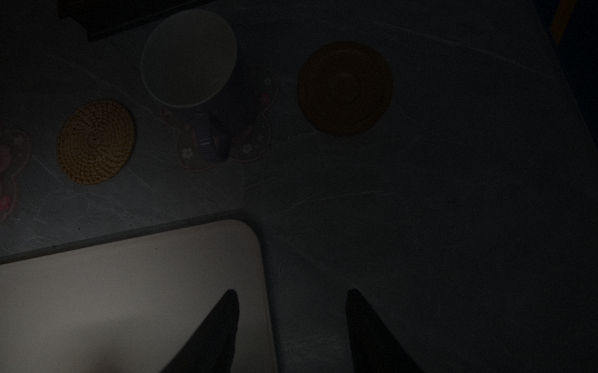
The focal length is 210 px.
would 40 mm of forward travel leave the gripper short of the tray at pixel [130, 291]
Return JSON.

{"estimate": true}

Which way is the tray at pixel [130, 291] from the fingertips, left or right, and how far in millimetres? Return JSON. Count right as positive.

{"right_mm": -181}

